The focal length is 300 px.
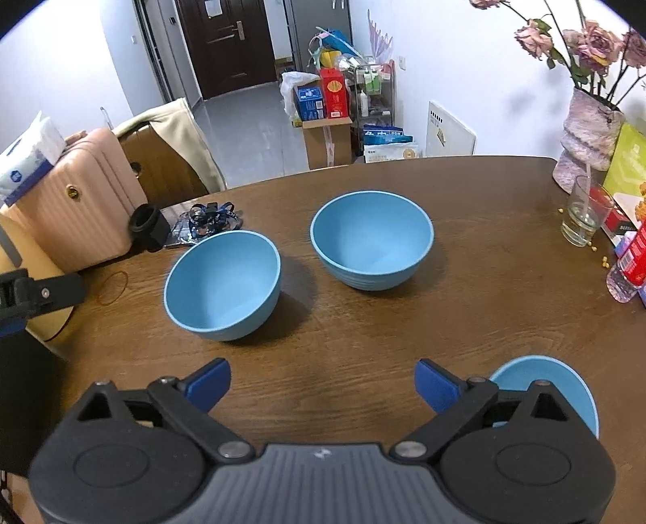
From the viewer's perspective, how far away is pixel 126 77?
65.85 inches

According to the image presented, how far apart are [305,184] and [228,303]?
28.7 cm

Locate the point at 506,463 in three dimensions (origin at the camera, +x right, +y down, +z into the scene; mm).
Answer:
(37, 36, 46)

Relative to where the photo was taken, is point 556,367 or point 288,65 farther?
point 288,65

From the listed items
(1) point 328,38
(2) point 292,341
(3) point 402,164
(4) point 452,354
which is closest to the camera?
(4) point 452,354

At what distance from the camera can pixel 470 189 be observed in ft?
1.645

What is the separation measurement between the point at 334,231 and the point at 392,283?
0.389ft

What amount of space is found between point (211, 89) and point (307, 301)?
15.696 feet

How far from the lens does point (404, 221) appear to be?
0.393m

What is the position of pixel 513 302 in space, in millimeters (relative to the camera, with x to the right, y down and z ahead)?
(258, 16, 353)

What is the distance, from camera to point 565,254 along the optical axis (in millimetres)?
388

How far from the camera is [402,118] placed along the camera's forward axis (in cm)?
164.3

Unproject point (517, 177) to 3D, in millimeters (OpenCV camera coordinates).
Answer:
(421, -247, 522)

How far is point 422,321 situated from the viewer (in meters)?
0.355

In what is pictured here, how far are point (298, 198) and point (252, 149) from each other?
2154 millimetres

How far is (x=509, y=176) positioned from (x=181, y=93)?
13.669 feet

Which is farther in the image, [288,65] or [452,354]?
[288,65]

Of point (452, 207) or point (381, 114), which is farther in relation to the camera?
point (381, 114)

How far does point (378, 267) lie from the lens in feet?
1.346

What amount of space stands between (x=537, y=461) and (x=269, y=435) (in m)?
0.296

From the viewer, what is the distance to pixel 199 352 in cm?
36.3

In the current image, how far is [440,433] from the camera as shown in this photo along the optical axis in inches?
2.43

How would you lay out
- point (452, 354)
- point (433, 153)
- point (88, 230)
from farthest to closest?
point (433, 153), point (88, 230), point (452, 354)
